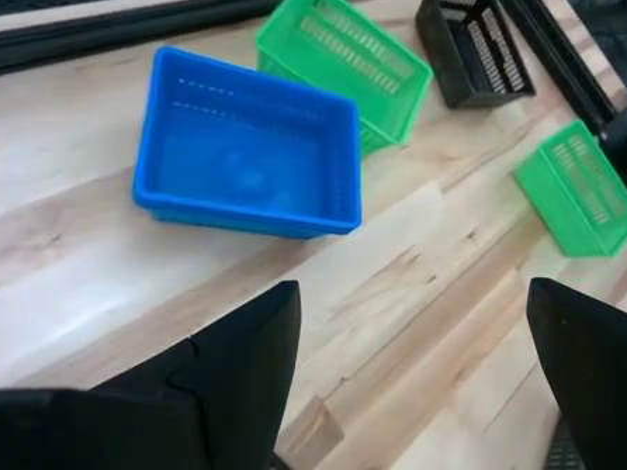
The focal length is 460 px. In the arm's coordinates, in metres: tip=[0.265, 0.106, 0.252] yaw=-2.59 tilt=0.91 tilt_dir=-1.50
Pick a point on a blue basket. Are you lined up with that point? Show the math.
Blue basket: pixel (248, 158)
Spot straight below the gripper: (196, 385)
Offset right in the image ≈ 0.011 m
Offset up in the image ≈ 0.178 m
Image right, in the arm's axes = (cos(yaw), sin(yaw)) = (cos(-2.59), sin(-2.59)) = (-0.852, -0.524)
Image up, in the arm's axes = (-sin(yaw), cos(yaw)) = (0.524, -0.852)
Move = offset right × image right + offset up × image up = 0.011 × (-0.852, -0.524) + 0.178 × (0.524, -0.852) = (0.084, -0.157) m
Goal = tip + move = (0.265, 0.106) + (0.084, -0.157) = (0.349, -0.051) m
Distance to move = √(0.084² + (-0.157)²) = 0.178 m
Lined up (within 0.02 m)? 0.178 ≥ 0.02, so no
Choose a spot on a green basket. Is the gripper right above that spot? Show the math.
Green basket: pixel (322, 45)
Spot straight below the gripper: (196, 385)
Offset right in the image ≈ 0.066 m
Offset up in the image ≈ 0.321 m
Image right, in the arm's axes = (cos(yaw), sin(yaw)) = (cos(-2.59), sin(-2.59)) = (-0.852, -0.524)
Image up, in the arm's axes = (-sin(yaw), cos(yaw)) = (0.524, -0.852)
Move = offset right × image right + offset up × image up = 0.066 × (-0.852, -0.524) + 0.321 × (0.524, -0.852) = (0.112, -0.308) m
Goal = tip + move = (0.265, 0.106) + (0.112, -0.308) = (0.377, -0.202) m
Distance to move = √(0.112² + (-0.308)²) = 0.328 m
Lined up (within 0.02 m)? 0.328 ≥ 0.02, so no
